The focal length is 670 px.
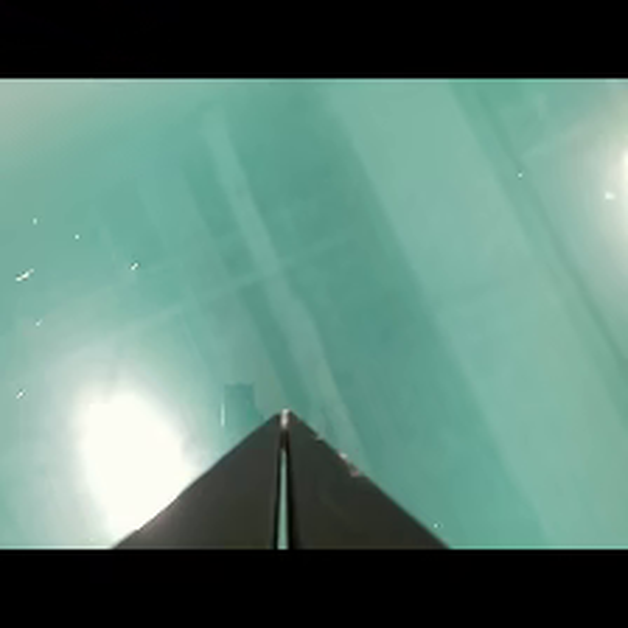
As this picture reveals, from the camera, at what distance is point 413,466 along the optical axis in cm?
45.5

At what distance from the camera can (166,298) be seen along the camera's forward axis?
18.49 inches

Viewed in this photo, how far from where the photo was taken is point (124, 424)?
45.4 cm

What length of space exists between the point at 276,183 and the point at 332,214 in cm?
4.6

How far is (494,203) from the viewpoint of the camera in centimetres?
49.1

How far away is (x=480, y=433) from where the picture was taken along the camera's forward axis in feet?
1.511

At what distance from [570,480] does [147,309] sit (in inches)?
12.31

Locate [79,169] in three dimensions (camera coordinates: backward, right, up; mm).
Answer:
(-482, -152, 111)

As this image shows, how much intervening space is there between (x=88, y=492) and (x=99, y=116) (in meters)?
0.266

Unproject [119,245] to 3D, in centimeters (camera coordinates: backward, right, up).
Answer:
(-47.4, -12.2, 5.6)

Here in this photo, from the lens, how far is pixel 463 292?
0.477m

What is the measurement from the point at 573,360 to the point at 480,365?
66 mm

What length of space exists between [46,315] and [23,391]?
53 millimetres

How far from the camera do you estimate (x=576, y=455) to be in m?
0.461

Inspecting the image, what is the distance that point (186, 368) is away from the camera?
0.461 m

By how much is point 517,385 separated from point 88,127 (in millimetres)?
356

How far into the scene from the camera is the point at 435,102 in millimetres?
504

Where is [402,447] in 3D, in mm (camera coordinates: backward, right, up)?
(-457, 74, -83)
